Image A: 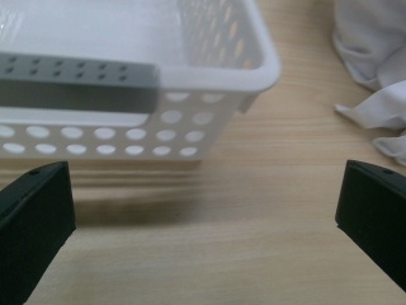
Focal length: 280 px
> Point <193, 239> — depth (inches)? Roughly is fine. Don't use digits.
Five inches
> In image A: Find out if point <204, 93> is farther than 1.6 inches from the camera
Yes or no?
Yes
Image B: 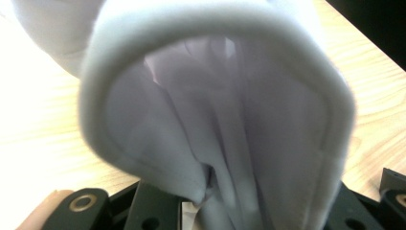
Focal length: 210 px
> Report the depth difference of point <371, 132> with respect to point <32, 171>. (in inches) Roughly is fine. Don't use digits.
Four inches
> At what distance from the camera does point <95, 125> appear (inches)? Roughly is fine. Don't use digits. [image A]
Four inches
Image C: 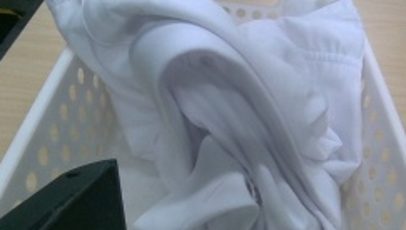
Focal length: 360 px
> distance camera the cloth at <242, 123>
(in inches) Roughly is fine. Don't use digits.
Six inches
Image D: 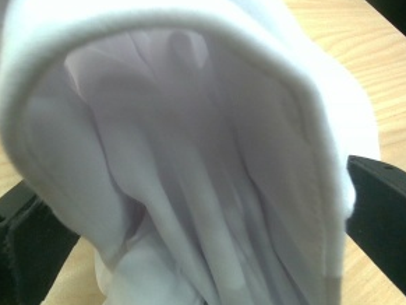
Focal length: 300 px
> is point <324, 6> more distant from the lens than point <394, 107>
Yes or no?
Yes
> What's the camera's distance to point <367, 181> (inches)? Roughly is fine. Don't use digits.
Three inches
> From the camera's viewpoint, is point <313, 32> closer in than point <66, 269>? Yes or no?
No
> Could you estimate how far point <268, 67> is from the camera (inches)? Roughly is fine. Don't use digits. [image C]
Six inches
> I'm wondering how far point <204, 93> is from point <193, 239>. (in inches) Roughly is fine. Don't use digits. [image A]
Three inches
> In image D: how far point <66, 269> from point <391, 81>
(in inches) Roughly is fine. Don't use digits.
Twelve inches
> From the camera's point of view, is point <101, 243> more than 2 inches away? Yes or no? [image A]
Yes
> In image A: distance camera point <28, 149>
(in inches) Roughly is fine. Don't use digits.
Five inches
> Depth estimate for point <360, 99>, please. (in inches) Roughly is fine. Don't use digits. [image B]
Ten inches
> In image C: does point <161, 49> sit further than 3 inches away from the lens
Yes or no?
Yes
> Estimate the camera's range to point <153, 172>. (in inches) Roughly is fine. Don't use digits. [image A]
Six inches
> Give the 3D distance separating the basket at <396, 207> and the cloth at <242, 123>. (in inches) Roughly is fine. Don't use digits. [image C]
Three inches
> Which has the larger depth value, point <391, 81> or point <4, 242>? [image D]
Point <391, 81>
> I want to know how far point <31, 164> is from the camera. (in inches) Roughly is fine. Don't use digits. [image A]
Five inches
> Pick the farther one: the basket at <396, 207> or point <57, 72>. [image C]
Point <57, 72>
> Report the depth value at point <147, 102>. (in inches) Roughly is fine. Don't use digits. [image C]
Eight inches
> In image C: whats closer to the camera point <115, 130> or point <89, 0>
Point <89, 0>
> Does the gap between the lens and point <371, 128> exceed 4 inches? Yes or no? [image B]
Yes
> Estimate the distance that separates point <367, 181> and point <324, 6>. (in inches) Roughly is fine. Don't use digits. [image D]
Thirteen inches
